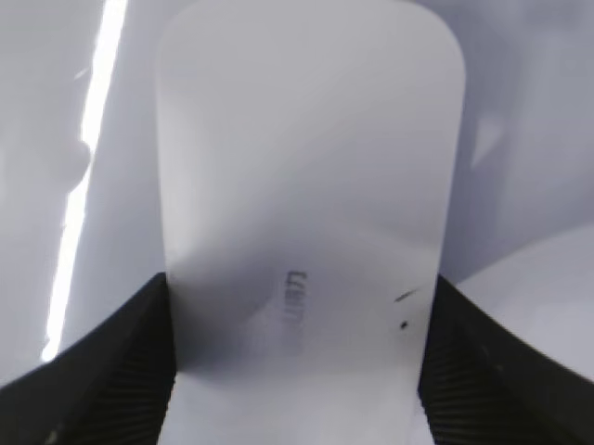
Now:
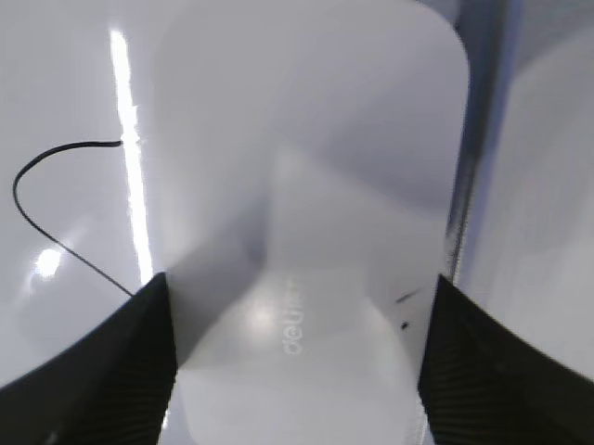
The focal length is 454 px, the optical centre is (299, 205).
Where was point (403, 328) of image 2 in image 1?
moved
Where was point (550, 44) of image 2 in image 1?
out of view
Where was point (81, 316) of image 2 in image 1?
out of view
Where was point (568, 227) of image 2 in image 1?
out of view
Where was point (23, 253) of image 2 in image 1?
out of view
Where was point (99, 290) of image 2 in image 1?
out of view
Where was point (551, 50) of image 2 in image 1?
out of view
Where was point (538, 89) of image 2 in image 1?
out of view
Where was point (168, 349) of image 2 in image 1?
on the gripper
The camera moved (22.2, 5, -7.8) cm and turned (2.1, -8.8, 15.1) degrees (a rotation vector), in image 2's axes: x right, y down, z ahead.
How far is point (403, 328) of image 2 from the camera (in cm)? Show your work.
Same point in image 1: it moved, so can't triangulate
Depth ≈ 10.0 cm
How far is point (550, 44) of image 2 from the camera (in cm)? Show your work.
Same point in image 1: out of view, so can't triangulate
Depth ≈ 12.9 cm
